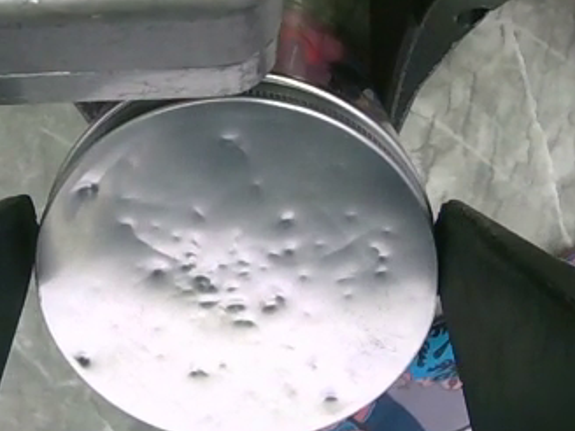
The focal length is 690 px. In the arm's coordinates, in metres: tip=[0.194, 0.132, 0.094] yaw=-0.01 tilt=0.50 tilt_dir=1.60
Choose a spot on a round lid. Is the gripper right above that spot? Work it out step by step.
Round lid: at (235, 261)
Where the gripper would land: (227, 216)
Offset right in the image ≈ 0.003 m
Offset up in the image ≈ -0.003 m
Image right, in the arm's axes = (cos(yaw), sin(yaw)) = (cos(-0.01), sin(-0.01)) = (1.000, -0.010)
Image up, in the arm's axes = (-sin(yaw), cos(yaw)) = (0.010, 1.000)
Move = offset right * image right + offset up * image up = 0.003 * (1.000, -0.010) + (-0.003) * (0.010, 1.000) = (0.003, -0.003) m
Target = tip + move = (0.194, 0.132) + (0.003, -0.003) = (0.197, 0.129) m
Length of the move = sqrt(0.003^2 + (-0.003)^2) = 0.004 m
Lined up (within 0.02 m)? 0.004 < 0.02, so yes
